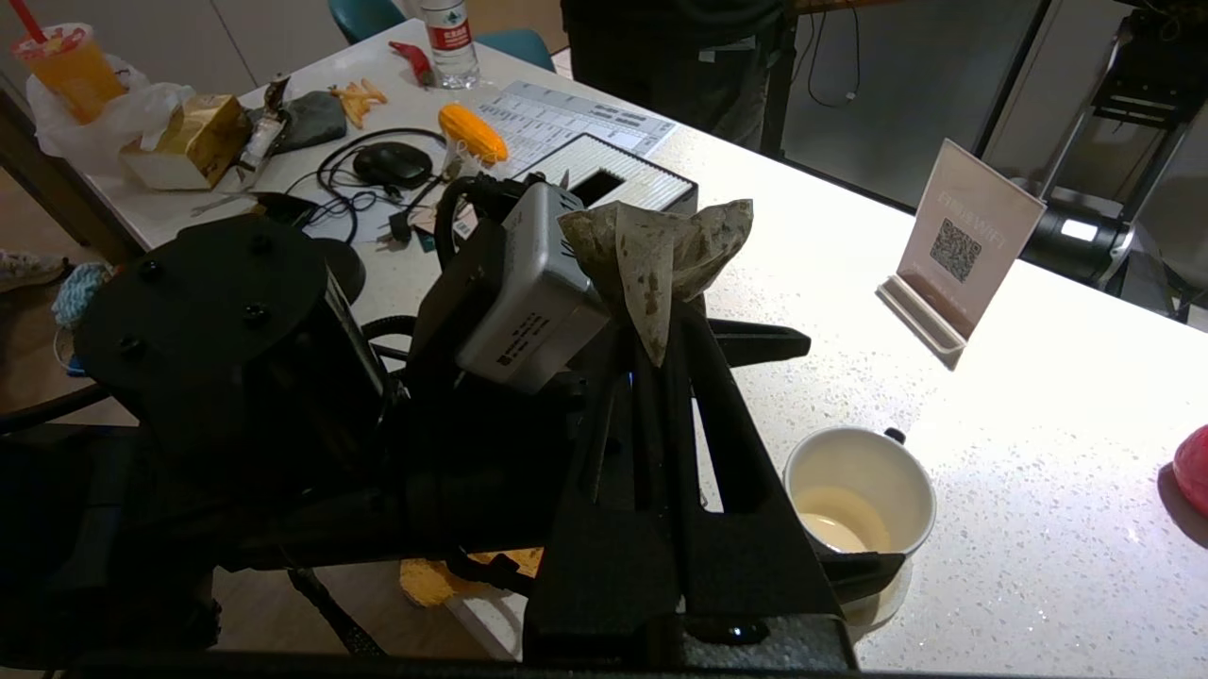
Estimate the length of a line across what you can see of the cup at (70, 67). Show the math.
Actual size ≈ 8.3 cm
Endpoints: (49, 88), (96, 43)
Size in the image = √((96 − 49)² + (88 − 43)²) = 65 px
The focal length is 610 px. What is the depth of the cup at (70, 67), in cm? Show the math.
Distance from the camera = focal length × actual size ÷ size in the image = 610 × 8.3 ÷ 65 = 77.9 cm
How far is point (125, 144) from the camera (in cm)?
80.2
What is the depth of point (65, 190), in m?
1.888
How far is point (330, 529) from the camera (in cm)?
20.2
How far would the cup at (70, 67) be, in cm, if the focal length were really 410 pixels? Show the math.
Distance from the camera = focal length × actual size ÷ size in the image = 410 × 8.3 ÷ 65 = 52.4 cm
